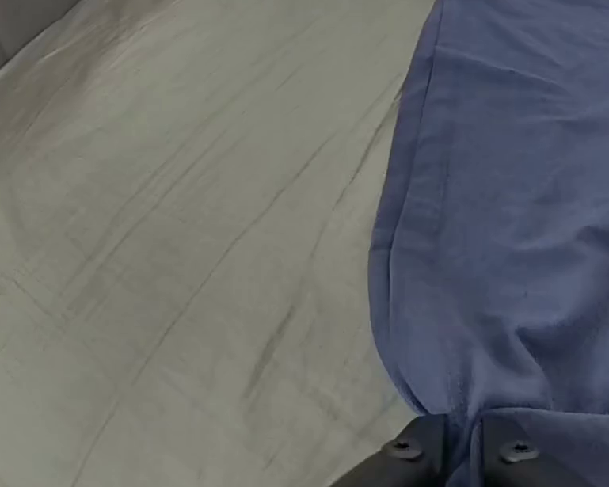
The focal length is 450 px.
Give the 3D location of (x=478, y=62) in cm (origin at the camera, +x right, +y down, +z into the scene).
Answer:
(11.3, -12.5, 27.4)

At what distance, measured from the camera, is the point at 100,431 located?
19.7 cm

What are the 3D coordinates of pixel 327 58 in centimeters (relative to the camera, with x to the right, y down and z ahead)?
(1.1, -13.8, 32.4)

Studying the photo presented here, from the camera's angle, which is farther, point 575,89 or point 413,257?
point 575,89

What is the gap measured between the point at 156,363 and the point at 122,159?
0.524ft

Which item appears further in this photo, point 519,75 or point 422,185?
point 519,75

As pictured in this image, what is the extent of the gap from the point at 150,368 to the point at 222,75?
8.99 inches

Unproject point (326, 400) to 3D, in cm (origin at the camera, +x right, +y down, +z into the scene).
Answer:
(0.6, 6.4, 18.1)

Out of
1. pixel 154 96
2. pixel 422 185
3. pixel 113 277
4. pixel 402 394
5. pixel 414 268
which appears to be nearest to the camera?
pixel 402 394

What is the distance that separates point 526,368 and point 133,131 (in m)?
0.30

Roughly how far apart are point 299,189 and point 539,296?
140 mm

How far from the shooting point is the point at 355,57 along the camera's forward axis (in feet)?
1.04

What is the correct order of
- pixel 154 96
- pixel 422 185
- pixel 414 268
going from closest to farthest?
pixel 414 268 → pixel 422 185 → pixel 154 96

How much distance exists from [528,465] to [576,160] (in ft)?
0.62

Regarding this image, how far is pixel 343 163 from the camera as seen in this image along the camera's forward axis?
0.26 metres

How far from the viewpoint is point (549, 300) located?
0.539ft

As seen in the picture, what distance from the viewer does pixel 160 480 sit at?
17.8 centimetres

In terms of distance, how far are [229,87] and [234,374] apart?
8.56 inches

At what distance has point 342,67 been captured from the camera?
31.3 cm

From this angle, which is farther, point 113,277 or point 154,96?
point 154,96

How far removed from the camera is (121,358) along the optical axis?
0.22 meters

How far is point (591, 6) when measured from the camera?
29.2cm

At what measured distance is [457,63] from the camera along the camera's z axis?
0.28 m
